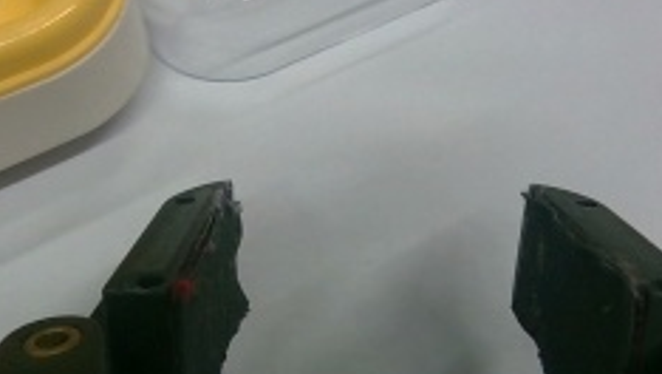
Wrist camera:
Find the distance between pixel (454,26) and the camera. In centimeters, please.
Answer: 15.6 cm, roughly.
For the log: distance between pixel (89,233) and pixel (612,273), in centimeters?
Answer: ~10.1 cm
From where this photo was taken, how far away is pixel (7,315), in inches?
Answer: It's roughly 4.7 in from the lens.
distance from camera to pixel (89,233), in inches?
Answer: The camera is 5.0 in from pixel (89,233).
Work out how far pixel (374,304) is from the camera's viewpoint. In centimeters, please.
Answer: About 12.2 cm from the camera.
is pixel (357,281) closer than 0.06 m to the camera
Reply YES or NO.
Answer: NO
